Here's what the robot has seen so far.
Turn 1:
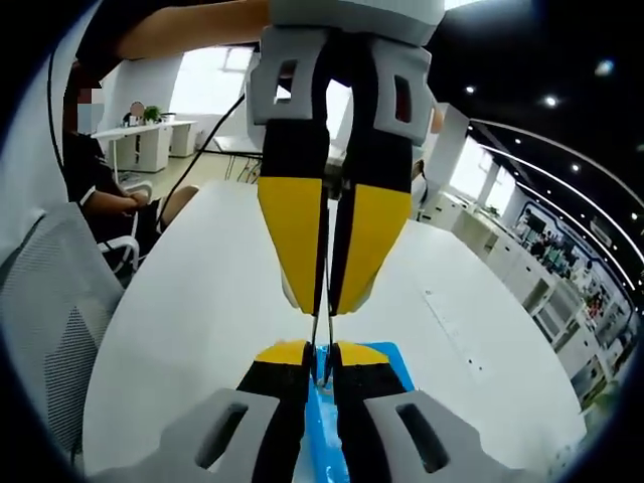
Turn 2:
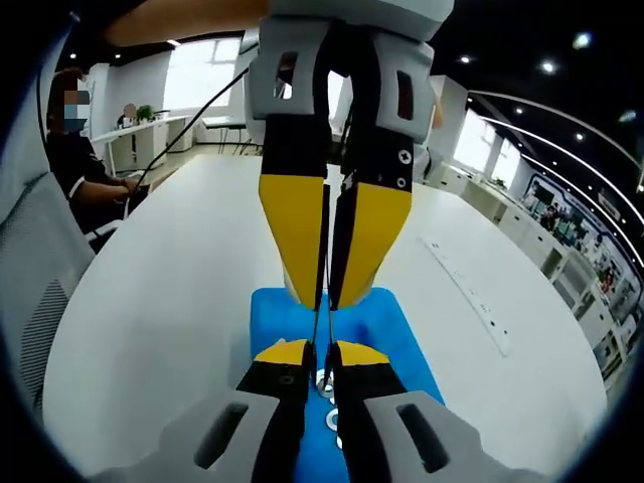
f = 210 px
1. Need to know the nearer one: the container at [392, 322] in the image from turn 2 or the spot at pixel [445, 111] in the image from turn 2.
the container at [392, 322] in the image from turn 2
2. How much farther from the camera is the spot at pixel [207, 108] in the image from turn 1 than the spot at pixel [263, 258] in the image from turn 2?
2966 mm
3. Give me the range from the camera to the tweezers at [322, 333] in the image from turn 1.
286 mm
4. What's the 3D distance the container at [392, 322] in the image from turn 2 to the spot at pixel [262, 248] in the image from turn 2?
190 mm
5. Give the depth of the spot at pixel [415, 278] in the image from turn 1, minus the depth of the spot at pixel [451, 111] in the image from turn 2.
-2567 mm
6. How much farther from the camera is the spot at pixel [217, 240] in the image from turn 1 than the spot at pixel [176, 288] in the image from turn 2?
199 mm
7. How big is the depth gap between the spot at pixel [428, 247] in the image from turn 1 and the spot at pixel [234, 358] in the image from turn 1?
489 mm
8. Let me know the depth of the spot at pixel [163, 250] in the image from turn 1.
310 mm
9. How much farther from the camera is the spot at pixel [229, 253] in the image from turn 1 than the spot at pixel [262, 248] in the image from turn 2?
93 mm
